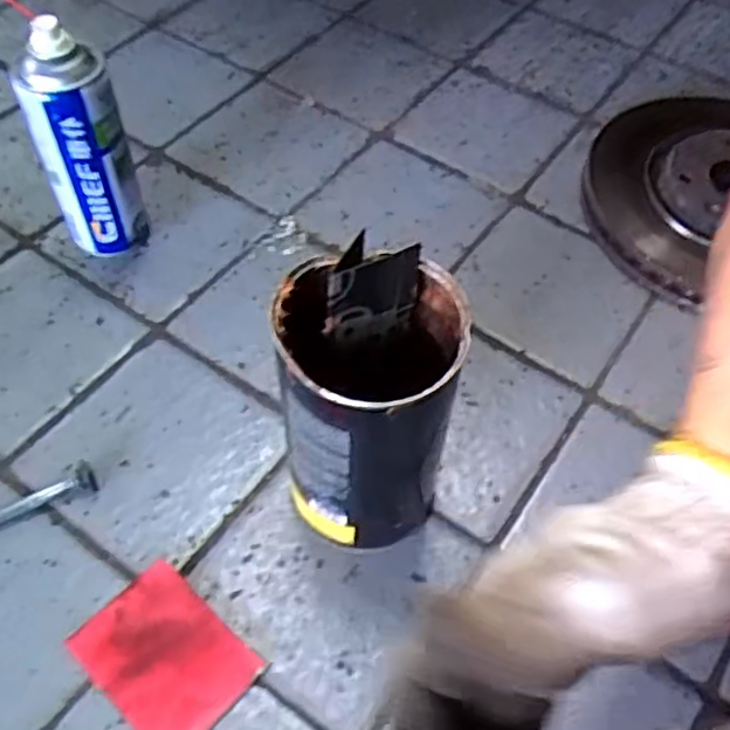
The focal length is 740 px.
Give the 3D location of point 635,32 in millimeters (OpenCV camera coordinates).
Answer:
(318, -390, 869)

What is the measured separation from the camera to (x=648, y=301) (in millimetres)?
627

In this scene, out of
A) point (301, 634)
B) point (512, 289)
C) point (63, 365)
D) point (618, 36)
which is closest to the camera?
point (301, 634)

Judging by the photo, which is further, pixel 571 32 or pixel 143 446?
pixel 571 32

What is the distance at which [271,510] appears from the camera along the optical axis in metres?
0.499

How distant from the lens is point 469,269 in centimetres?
63.4

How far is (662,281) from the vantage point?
2.051 ft

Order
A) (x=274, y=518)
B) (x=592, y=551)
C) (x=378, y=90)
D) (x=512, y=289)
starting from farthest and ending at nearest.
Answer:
1. (x=378, y=90)
2. (x=512, y=289)
3. (x=274, y=518)
4. (x=592, y=551)

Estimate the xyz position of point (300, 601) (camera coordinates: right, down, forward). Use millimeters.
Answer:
(-41, 150, 462)

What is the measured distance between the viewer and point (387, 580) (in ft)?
1.555

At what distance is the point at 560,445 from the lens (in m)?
0.540

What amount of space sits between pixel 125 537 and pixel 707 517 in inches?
14.47

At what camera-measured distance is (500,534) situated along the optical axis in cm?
50.0

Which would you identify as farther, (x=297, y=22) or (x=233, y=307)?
(x=297, y=22)

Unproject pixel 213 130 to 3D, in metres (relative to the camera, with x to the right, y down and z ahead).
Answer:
(-0.148, -0.229, 0.726)

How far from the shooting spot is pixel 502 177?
0.706 m

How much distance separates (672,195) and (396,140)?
0.874 ft

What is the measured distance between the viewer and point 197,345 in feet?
1.895

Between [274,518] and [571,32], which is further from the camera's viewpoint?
[571,32]

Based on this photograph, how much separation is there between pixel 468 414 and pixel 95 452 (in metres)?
0.270

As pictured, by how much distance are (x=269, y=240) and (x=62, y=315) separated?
18.3 centimetres

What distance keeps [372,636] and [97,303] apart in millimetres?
341

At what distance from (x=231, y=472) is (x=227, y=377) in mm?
83
